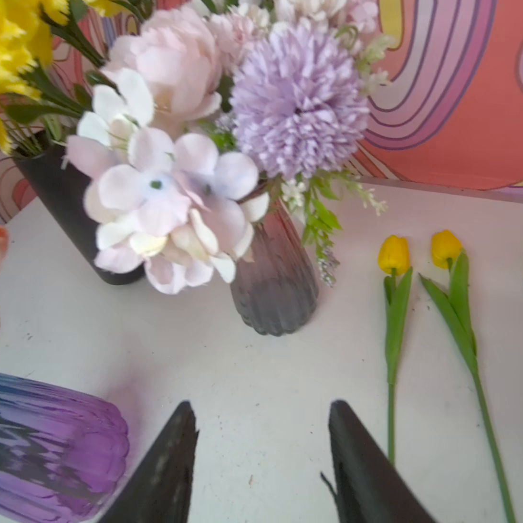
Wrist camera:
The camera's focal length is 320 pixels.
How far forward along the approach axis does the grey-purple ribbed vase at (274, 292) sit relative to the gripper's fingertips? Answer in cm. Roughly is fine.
Looks like 22 centimeters.
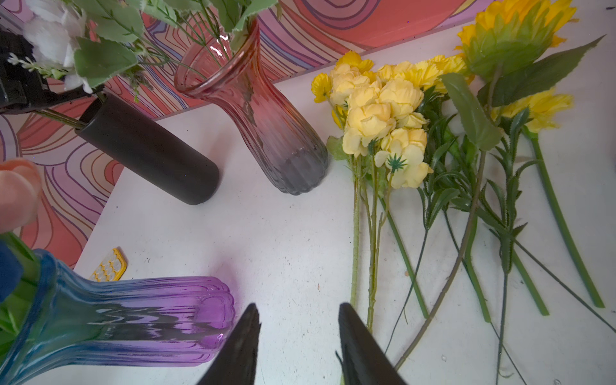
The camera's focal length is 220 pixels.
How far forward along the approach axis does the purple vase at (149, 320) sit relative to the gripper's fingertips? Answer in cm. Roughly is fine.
Looks like 8 centimeters.
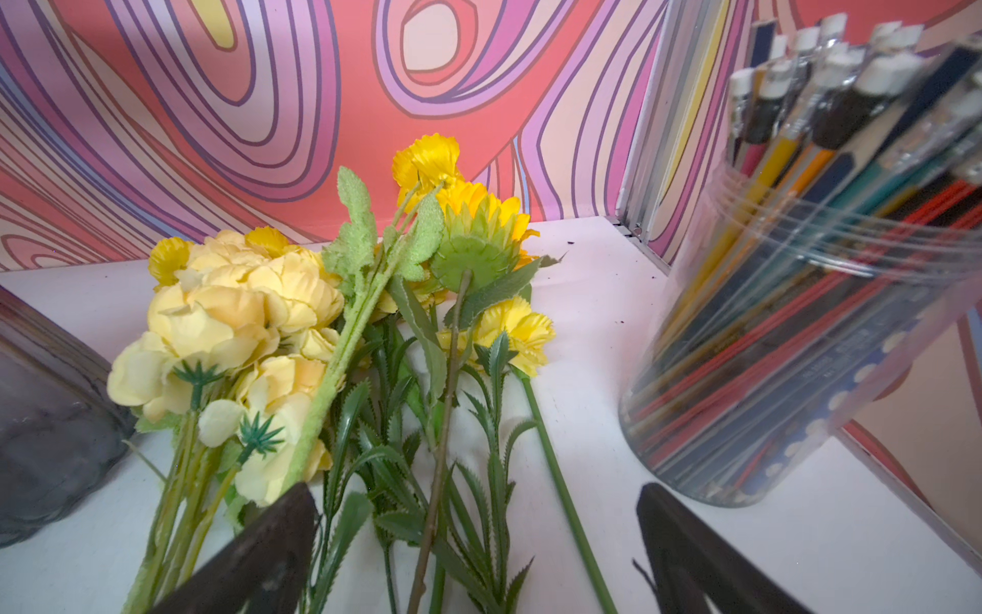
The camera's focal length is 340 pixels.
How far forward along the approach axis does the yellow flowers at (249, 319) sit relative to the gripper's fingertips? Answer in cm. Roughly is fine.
Looks like 8 centimeters.
